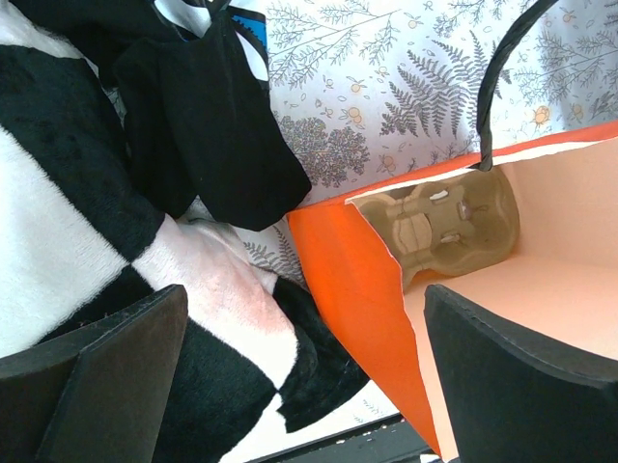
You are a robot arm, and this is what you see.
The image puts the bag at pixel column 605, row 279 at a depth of 302 mm.
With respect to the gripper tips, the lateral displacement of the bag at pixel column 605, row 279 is 217 mm right.
